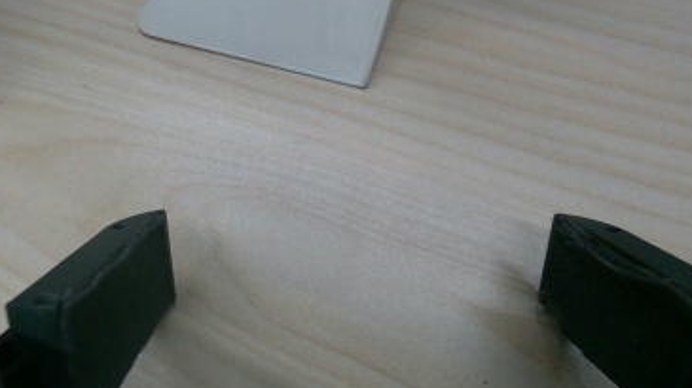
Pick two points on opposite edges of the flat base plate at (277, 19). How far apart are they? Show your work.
Physical size ≈ 8.4 cm
Edge pixels: (143, 32), (385, 32)
Size in pixels = 385 - 143 = 242 px
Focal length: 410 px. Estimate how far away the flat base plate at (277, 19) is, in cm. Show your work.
Depth = focal length * physical size / size in pixels = 410 * 8.4 / 242 = 14.2 cm
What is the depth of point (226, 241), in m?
0.107
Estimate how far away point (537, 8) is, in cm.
14.8
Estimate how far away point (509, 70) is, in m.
0.134
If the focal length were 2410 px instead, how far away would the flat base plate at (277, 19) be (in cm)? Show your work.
Depth = focal length * physical size / size in pixels = 2410 * 8.4 / 242 = 83.7 cm
